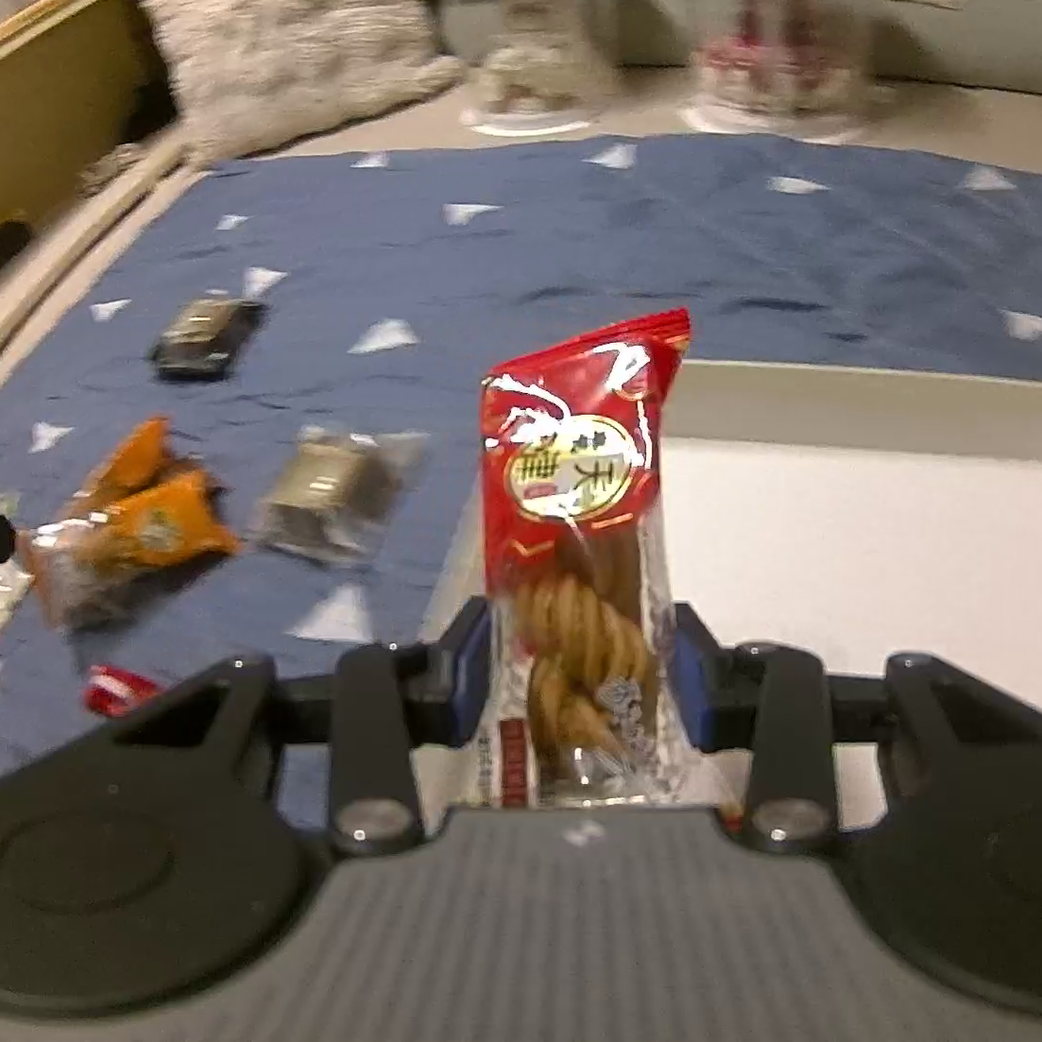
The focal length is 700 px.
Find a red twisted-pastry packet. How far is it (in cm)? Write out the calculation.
Pixel: (575, 571)
Edges: (485, 553), (664, 559)
Apparent size = sqrt((664 - 485)^2 + (559 - 553)^2) = 179 px
Actual size ≈ 3.5 cm
Distance = focal length * actual size / apparent size = 700 * 3.5 / 179 = 13.7 cm
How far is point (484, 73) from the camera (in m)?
0.70
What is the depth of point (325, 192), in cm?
63.6
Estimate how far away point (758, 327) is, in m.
0.43
